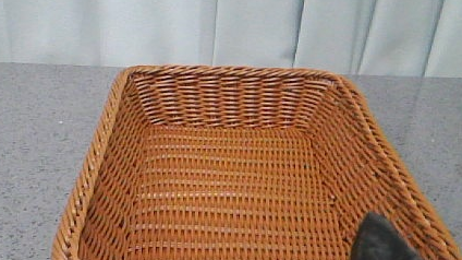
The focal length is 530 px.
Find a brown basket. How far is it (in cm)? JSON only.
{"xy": [253, 199], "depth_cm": 46.2}
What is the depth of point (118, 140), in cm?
46.7
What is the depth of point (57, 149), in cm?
54.9
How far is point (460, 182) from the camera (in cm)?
51.8
